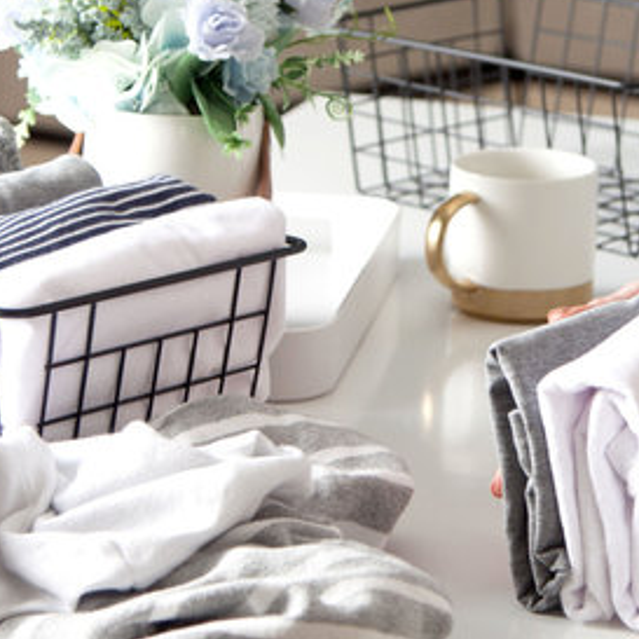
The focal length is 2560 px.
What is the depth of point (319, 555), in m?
1.137
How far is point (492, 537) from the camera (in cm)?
128.2
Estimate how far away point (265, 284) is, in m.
1.340
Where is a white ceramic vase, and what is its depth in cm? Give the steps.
Pixel: (174, 153)
Edge pixels: (85, 141), (265, 169)
Size in pixels = √((265 − 85)² + (169 − 141)²) = 182 px
True size ≈ 10.7 cm
Distance from the camera = focal length × true size ÷ size in pixels = 2560 × 10.7 ÷ 182 = 150.5 cm
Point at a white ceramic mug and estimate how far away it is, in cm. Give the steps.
Pixel: (516, 232)
Edge pixels: (466, 312), (567, 153)
Size in pixels = √((567 − 466)² + (312 − 153)²) = 188 px
True size ≈ 11.4 cm
Distance from the camera = focal length × true size ÷ size in pixels = 2560 × 11.4 ÷ 188 = 155.2 cm
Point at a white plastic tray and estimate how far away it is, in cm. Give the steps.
Pixel: (331, 286)
Edge pixels: (300, 399), (356, 197)
Size in pixels = √((356 − 300)² + (399 − 197)²) = 210 px
True size ≈ 12.4 cm
Distance from the camera = focal length × true size ÷ size in pixels = 2560 × 12.4 ÷ 210 = 151.2 cm
